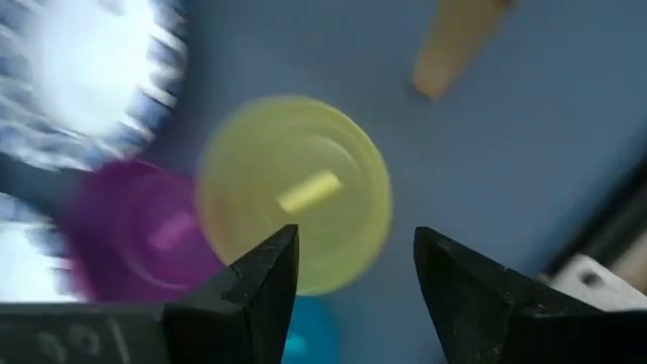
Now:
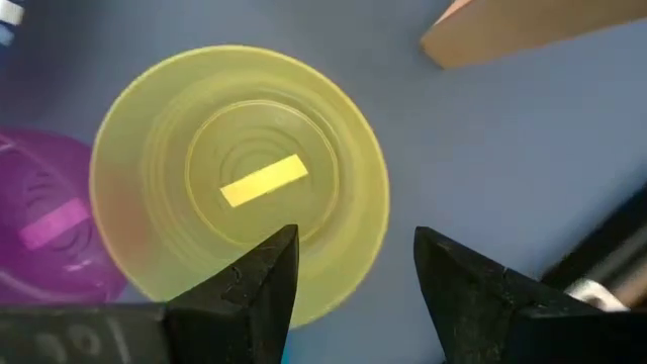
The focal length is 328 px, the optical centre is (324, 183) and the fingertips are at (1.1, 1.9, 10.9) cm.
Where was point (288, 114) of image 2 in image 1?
[325, 143]
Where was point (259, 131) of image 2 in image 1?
[304, 156]
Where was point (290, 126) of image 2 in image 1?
[326, 152]
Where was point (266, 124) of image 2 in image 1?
[309, 151]
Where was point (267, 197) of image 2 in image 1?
[311, 203]
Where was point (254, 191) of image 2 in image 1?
[302, 201]
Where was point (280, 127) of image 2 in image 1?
[319, 153]
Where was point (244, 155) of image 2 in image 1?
[294, 174]
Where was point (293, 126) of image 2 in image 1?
[329, 152]
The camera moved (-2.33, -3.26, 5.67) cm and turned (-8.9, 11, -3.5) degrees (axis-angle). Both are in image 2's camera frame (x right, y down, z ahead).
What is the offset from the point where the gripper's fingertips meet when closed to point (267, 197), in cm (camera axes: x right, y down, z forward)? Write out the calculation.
Match in image 1: (311, 203)
Lens distortion: small
Corrected for the turn = (311, 203) rotated by (8.9, -11, 3.5) degrees = (247, 149)
Parallax in y = 149 − 197 = -48 px
Pixels from centre = 149 − 183 = -34 px
Depth = (focal length × move down − pixels from centre × move ahead) / parallax = (328 × (-3.26) − (-34) × 5.67) / (-48) = (-1069.28 − (-192.78)) / (-48) = -876.5 / (-48) = 18.3 cm
Right of the camera = (x − centre x) × depth / focal length = (267 − 324) × 18.3 / 328 = -3.2 cm
Down from the camera = (y − centre y) × depth / focal length = (197 − 183) × 18.3 / 328 = 0.8 cm
From the fingertips = (right, down, depth) − fingertips = (-3.2, 0.8, 18.3) − (1.1, 1.9, 10.9) = (-4.3, -1.1, 7.4) cm
If I closed now, would that point be between the fingertips? no
